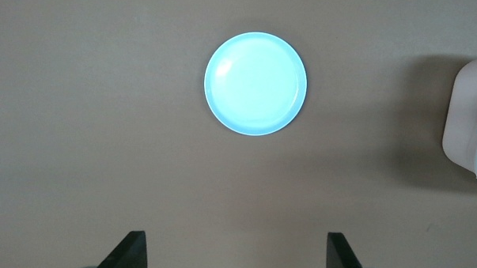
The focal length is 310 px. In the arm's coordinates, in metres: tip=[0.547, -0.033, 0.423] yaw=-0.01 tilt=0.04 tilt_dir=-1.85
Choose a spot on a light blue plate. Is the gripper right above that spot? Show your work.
Light blue plate: at (255, 83)
Where the gripper would land: (252, 138)
Gap right in the image: about 0.008 m
Gap up in the image: about 0.104 m
Image right, in the arm's axes = (cos(yaw), sin(yaw)) = (cos(-0.01), sin(-0.01)) = (1.000, -0.010)
Image up, in the arm's axes = (-sin(yaw), cos(yaw)) = (0.010, 1.000)
Move = gap right * image right + gap up * image up = 0.008 * (1.000, -0.010) + 0.104 * (0.010, 1.000) = (0.009, 0.104) m
New position = tip + move = (0.547, -0.033) + (0.009, 0.104) = (0.556, 0.071) m
Distance to move = sqrt(0.009^2 + 0.104^2) = 0.104 m
Lined up (within 0.02 m)? 0.104 >= 0.02, so no
